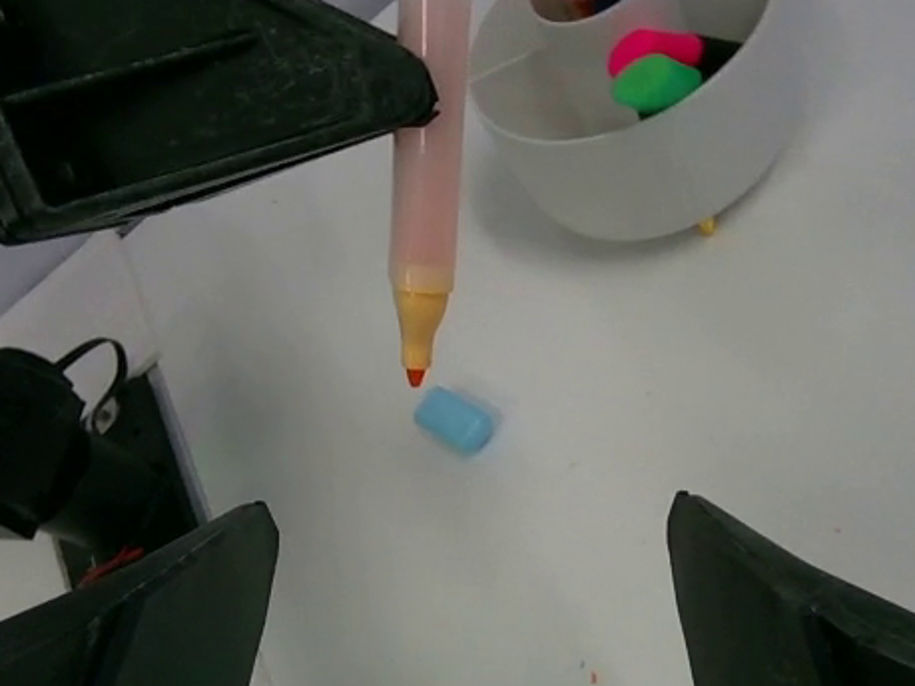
Operator: Looking at this frame, should the TCP go left to align with the green marker at pixel (650, 84)? (Y/N)
Robot: N
Operator: The green marker at pixel (650, 84): how far in front of the fingers, along the direction the hand points (cm)?
Robot: ~21.4 centimeters
